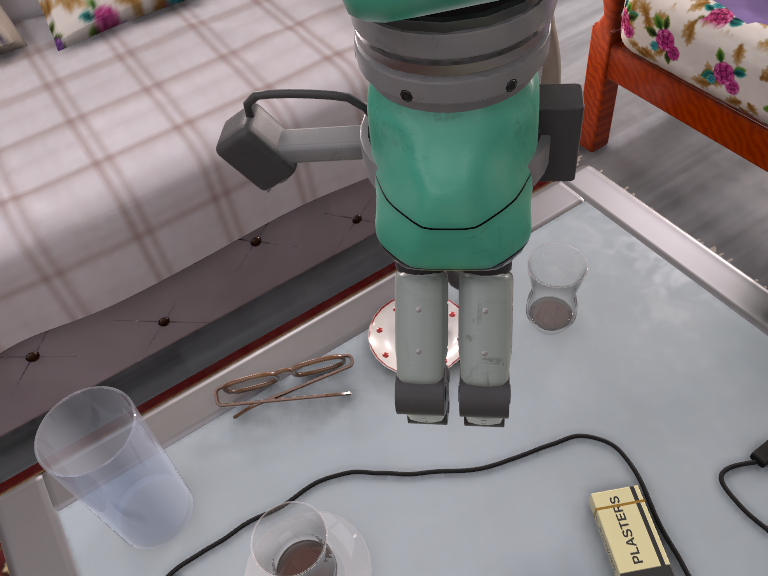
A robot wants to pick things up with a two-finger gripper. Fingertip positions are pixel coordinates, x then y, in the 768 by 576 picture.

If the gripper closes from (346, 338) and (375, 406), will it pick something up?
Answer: No

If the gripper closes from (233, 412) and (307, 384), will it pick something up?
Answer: No

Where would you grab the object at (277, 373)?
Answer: [[288, 359], [294, 426]]

